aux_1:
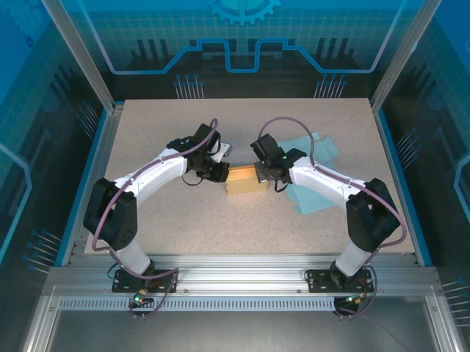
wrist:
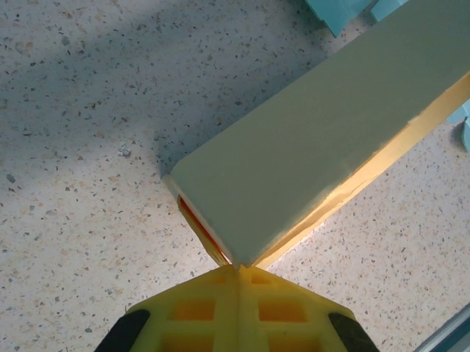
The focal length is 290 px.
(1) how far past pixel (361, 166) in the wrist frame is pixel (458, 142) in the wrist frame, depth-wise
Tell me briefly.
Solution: It's 0.163 metres farther away.
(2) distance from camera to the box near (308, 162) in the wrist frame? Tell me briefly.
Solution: I'd say 0.103 metres.
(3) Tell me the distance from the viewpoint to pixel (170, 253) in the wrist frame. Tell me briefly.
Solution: Somewhere near 0.193 metres.
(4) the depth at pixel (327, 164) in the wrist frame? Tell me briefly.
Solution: The camera is 0.102 metres from pixel (327, 164) in the wrist frame.
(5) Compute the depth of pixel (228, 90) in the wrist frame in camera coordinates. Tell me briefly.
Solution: The camera is 0.196 metres from pixel (228, 90) in the wrist frame.
